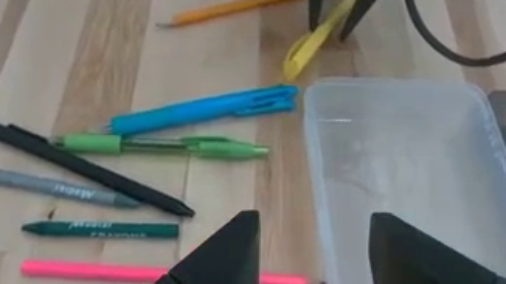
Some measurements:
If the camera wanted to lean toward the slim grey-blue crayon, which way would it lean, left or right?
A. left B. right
A

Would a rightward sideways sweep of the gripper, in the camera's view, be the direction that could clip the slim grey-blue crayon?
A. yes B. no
B

